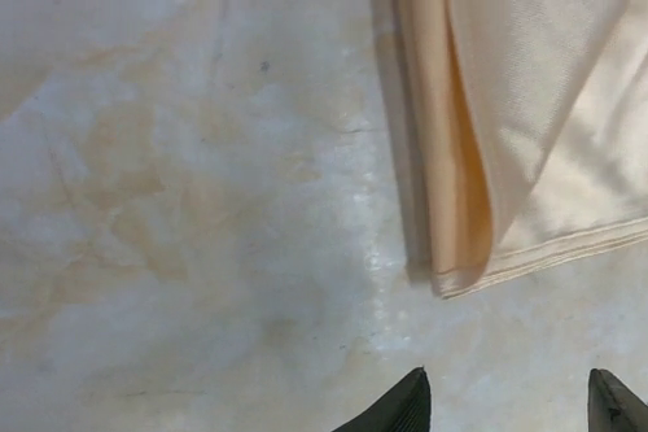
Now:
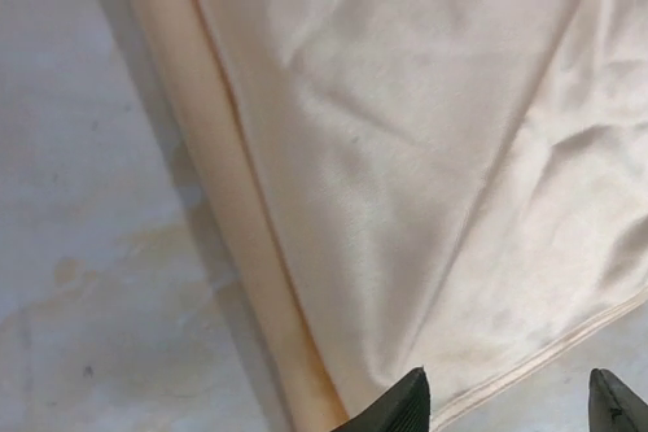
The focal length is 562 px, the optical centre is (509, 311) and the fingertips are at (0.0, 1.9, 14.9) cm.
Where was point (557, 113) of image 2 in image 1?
out of view
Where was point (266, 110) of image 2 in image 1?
out of view
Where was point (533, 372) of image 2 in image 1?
[630, 242]
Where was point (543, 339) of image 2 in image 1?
[644, 208]
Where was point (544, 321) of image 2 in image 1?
[645, 189]
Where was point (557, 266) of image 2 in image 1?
out of view
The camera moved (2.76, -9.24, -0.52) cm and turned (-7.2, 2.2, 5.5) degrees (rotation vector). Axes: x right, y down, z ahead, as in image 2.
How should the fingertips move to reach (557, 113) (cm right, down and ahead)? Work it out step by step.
In image 1: out of view, so can't triangulate
Depth by eye ≈ 21.8 cm
Right of the camera = (x - centre x) * depth / focal length = (557 - 509) * 21.8 / 562 = 1.9 cm
Down from the camera = (y - centre y) * depth / focal length = (113 - 311) * 21.8 / 562 = -7.7 cm
Offset = (right, down, depth) - fingertips = (1.9, -7.7, 21.8) - (0.0, 1.9, 14.9) = (1.9, -9.6, 6.9) cm
Is that point where the fingertips would close? no
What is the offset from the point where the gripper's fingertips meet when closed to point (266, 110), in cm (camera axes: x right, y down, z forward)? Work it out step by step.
In image 1: out of view, so can't triangulate
Depth by eye ≈ 14.9 cm
Right of the camera = (x - centre x) * depth / focal length = (266 - 509) * 14.9 / 562 = -6.4 cm
Down from the camera = (y - centre y) * depth / focal length = (110 - 311) * 14.9 / 562 = -5.3 cm
Offset = (right, down, depth) - fingertips = (-6.4, -5.3, 14.9) - (0.0, 1.9, 14.9) = (-6.4, -7.2, 0.0) cm
Is that point where the fingertips would close? no
